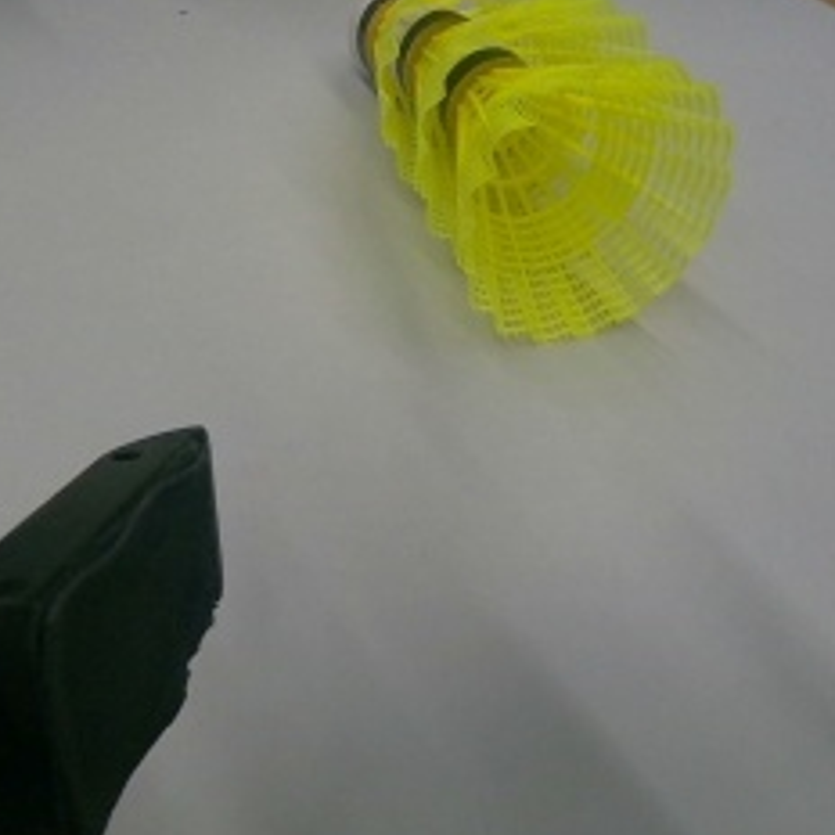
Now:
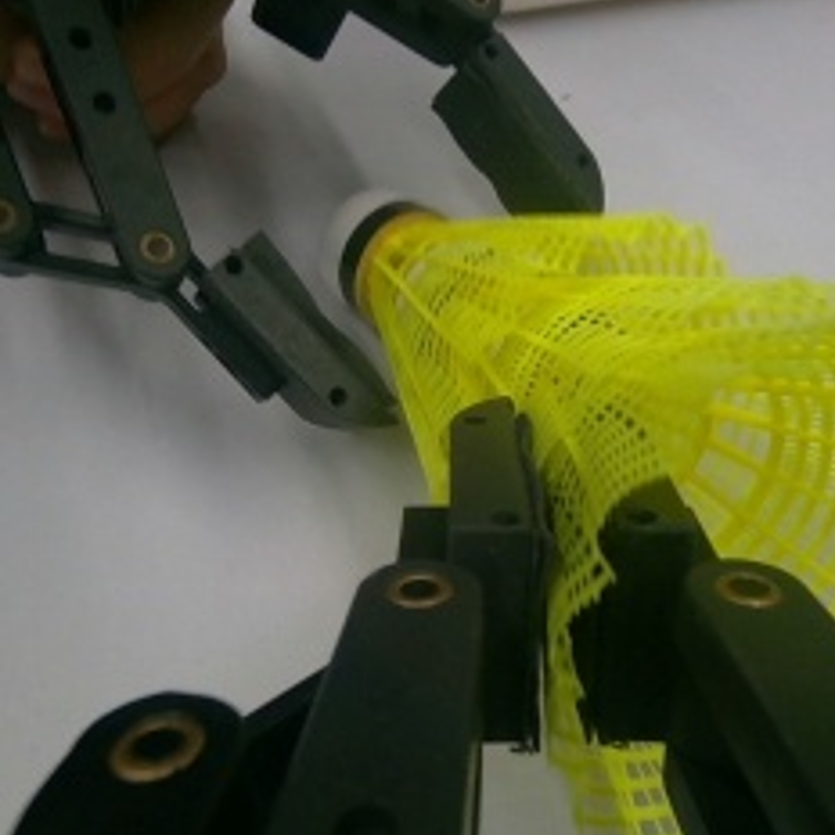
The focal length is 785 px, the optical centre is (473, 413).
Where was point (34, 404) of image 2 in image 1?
out of view
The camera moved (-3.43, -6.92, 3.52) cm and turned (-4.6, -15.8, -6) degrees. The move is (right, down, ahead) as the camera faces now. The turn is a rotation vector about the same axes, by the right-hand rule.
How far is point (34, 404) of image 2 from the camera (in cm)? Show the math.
Match in image 1: out of view, so can't triangulate
Depth ≈ 15.9 cm
